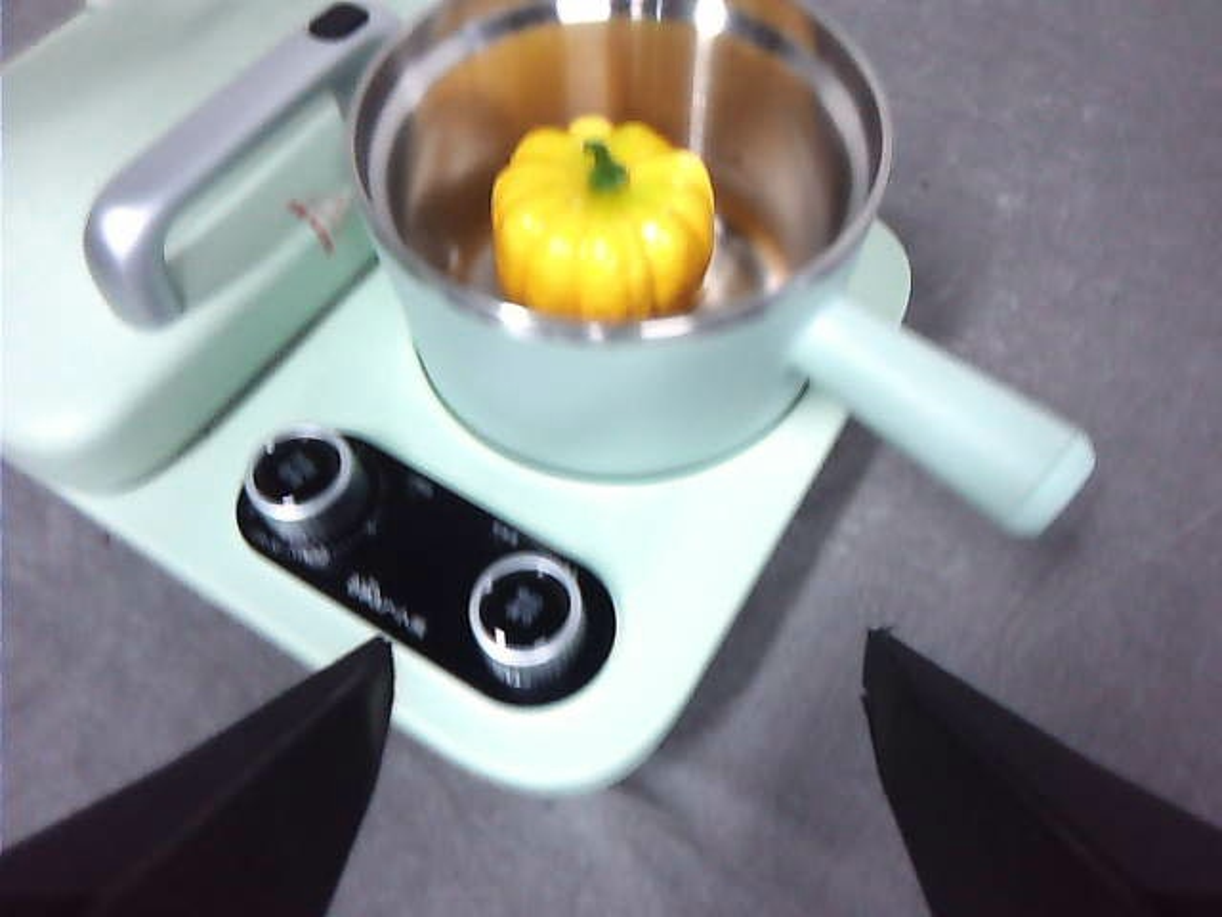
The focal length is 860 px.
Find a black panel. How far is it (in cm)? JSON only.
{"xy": [411, 583], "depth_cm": 27.3}
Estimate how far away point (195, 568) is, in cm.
27.5
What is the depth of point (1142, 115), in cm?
45.9
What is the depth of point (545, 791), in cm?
25.1
